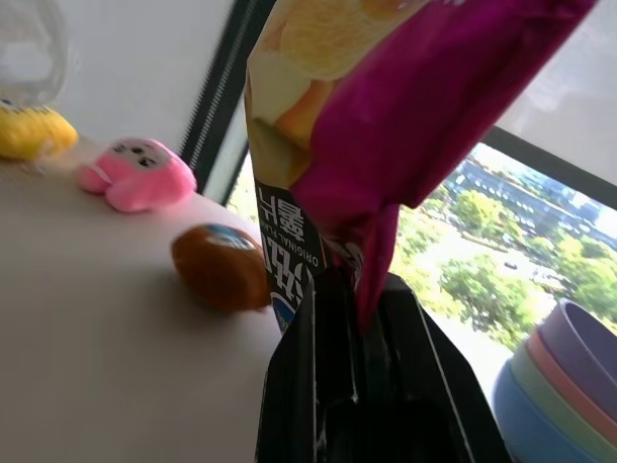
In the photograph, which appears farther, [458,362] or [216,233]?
[216,233]

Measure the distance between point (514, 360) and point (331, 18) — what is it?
34.0cm

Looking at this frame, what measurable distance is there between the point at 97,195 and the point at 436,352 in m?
0.42

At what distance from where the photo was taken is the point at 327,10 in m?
0.09

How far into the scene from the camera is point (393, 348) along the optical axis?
6.4 cm

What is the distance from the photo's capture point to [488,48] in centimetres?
6.2

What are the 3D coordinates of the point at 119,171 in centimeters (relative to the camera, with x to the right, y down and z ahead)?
(-18.2, -5.8, 38.3)

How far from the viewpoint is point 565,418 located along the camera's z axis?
28.0 cm

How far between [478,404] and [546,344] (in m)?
0.31

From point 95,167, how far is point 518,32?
406 millimetres

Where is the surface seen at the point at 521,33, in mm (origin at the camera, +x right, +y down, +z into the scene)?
(32, -30, 60)

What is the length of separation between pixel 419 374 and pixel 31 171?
449mm

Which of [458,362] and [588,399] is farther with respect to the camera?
[588,399]

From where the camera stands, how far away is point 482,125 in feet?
0.22

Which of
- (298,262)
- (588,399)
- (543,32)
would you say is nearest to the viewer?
(543,32)

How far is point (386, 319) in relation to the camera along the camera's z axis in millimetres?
68

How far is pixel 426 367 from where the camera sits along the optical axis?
0.06m

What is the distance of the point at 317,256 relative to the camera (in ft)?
0.38

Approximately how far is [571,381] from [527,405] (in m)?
0.04

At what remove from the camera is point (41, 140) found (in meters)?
0.39

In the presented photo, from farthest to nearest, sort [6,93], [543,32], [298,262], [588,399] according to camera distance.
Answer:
[6,93]
[588,399]
[298,262]
[543,32]

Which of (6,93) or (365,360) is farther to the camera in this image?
(6,93)

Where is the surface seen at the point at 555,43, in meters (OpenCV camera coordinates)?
(0.038, -0.029, 0.061)
